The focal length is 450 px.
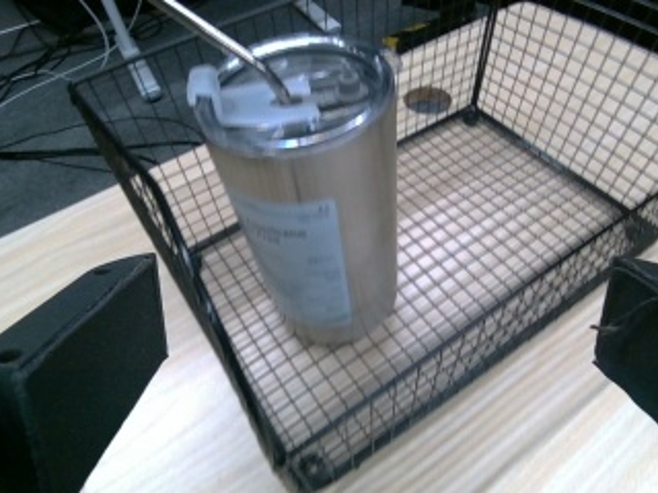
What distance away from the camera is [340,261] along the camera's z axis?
0.736 ft

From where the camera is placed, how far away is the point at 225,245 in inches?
14.54

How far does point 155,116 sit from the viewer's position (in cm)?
154.4

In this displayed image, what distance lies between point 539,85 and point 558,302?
27.8cm

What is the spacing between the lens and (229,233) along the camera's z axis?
1.230 ft

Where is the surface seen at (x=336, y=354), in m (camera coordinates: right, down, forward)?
(0.005, 0.073, 0.304)

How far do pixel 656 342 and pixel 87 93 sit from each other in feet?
6.333

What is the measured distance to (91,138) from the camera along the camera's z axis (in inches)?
58.75

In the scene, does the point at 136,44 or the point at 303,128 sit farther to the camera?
the point at 136,44

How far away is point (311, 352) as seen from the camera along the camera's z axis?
30.6 cm

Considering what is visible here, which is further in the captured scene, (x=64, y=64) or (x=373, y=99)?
(x=64, y=64)

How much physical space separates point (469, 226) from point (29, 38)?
7.302 ft

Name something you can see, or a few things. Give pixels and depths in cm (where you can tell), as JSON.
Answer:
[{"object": "steel tumbler", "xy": [307, 194], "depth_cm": 18.5}, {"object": "black wire basket", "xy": [181, 247]}, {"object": "small dark round disc", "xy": [428, 99], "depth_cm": 46.6}]

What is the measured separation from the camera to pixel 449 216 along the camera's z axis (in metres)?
0.367

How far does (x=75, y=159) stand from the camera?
1.437 m

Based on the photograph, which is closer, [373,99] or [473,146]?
[373,99]

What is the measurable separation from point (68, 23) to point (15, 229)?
1.040 m

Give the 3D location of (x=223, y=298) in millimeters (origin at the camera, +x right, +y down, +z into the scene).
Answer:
(-79, 39, 338)
